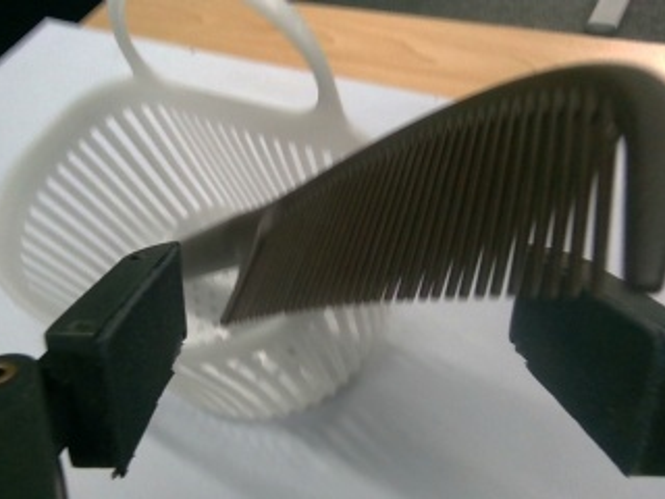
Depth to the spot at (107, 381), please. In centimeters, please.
Somewhere near 6.6 cm.

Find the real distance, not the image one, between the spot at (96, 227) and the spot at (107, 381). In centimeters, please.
It's about 15.1 cm.

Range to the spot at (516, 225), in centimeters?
Approximately 6.7 cm.

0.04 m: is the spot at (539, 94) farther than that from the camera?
Yes

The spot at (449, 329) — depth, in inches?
About 7.7 in.

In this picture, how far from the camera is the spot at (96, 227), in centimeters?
It's roughly 19.6 cm from the lens.

